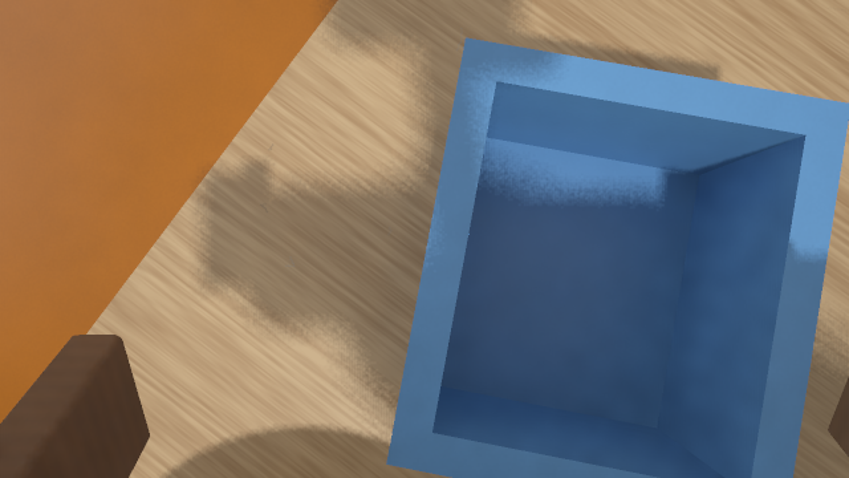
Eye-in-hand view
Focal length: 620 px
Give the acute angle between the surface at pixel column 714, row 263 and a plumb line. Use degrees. 0
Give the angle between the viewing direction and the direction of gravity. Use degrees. 3
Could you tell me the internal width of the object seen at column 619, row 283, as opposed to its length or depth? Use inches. 2.5
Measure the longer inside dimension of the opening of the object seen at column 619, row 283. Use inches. 2.8
